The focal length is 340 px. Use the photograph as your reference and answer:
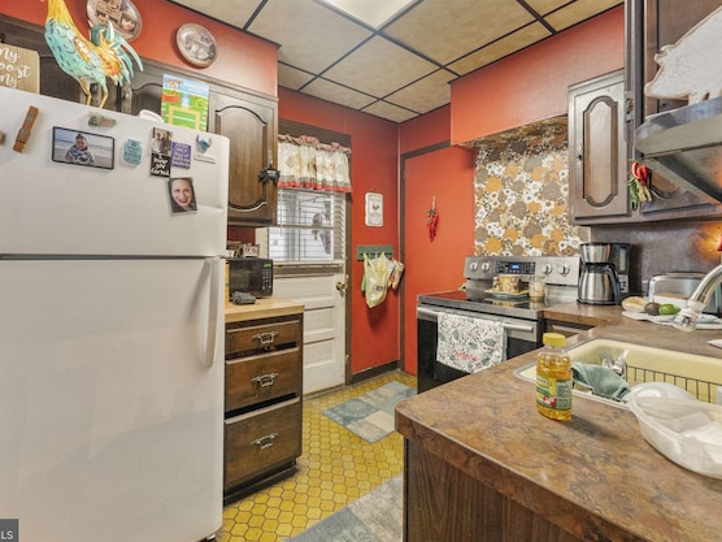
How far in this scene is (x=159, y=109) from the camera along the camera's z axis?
1.70 m

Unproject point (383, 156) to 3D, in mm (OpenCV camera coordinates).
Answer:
(218, -1158, 3417)

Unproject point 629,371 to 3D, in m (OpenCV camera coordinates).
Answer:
(0.83, 0.31, 1.09)

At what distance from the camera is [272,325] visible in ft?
5.66

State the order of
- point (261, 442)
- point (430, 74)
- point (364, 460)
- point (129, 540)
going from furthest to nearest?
point (430, 74) > point (364, 460) > point (261, 442) > point (129, 540)

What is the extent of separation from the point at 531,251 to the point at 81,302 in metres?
2.62

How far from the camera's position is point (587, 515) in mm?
398

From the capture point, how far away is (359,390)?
10.0 ft

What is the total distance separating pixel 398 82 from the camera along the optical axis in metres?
2.64

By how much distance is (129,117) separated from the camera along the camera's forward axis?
1127 mm

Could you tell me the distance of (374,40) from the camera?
6.95 ft

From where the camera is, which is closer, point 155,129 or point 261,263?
point 155,129

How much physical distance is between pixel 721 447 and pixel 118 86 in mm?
2203

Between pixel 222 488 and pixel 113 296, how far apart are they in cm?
94

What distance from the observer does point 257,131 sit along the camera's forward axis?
201 cm

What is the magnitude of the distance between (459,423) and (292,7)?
217 cm

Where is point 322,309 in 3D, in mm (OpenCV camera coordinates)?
(-357, 353, 3016)

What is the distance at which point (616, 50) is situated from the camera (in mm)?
1918

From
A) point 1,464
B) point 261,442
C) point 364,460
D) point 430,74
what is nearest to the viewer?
point 1,464

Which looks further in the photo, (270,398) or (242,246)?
(242,246)

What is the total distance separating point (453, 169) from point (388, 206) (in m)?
0.73

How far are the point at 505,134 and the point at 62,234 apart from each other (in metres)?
2.54
